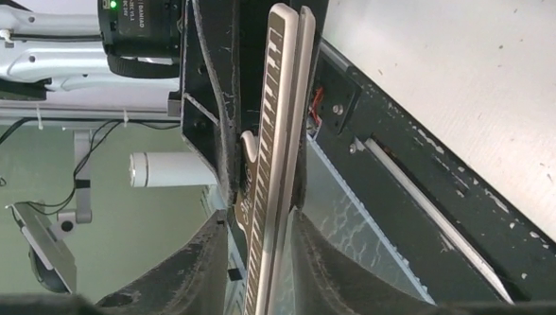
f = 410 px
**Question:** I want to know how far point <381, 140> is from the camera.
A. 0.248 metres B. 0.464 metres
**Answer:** B.

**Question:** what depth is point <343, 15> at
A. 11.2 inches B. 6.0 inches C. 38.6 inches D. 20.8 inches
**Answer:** D.

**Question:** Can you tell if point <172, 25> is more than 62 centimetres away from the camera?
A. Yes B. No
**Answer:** B.

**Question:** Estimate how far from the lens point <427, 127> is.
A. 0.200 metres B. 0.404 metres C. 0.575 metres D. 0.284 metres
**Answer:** B.

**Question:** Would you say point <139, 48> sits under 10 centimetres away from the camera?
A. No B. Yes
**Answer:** A.

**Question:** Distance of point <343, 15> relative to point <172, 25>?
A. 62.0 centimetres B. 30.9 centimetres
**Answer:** B.

